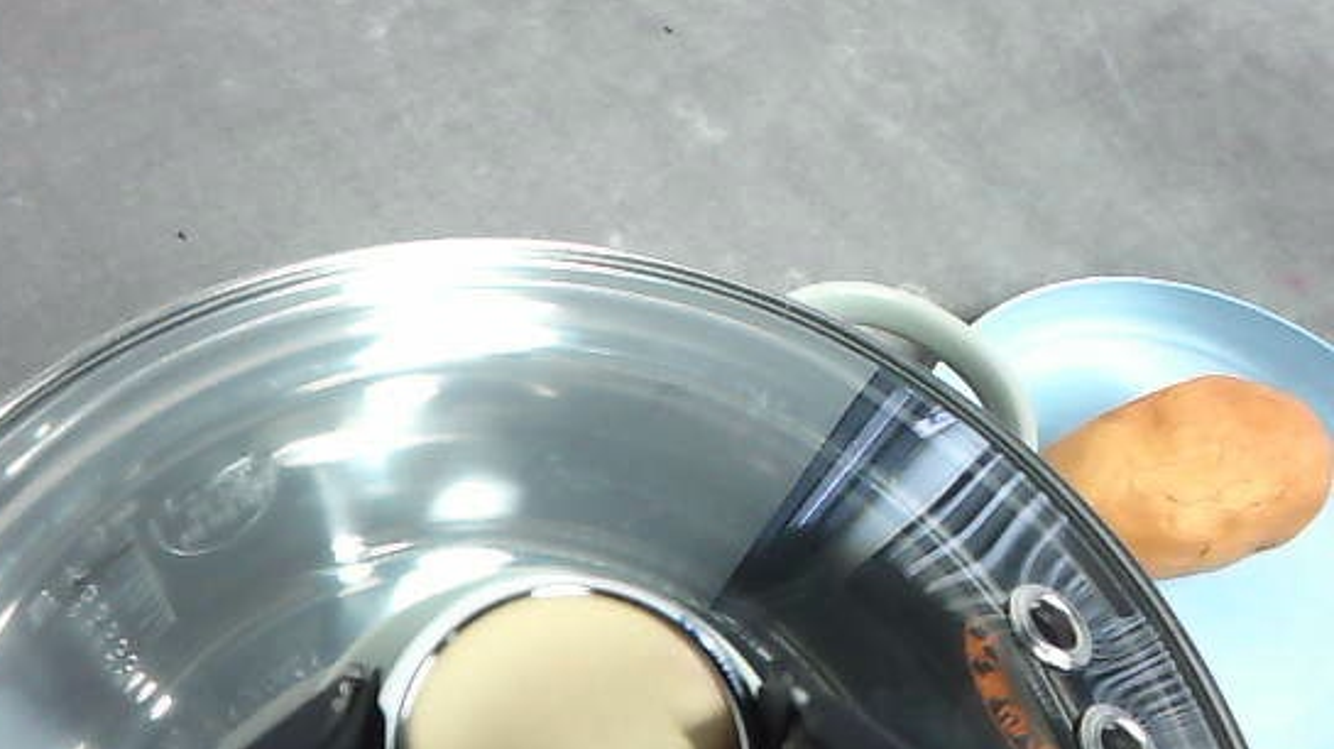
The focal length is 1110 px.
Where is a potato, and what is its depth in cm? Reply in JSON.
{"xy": [1205, 473], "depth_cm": 32.7}
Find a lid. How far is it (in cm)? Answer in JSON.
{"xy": [341, 444], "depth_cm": 22.2}
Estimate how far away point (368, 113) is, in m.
0.418
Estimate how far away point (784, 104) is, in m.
0.449
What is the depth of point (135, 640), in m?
0.206
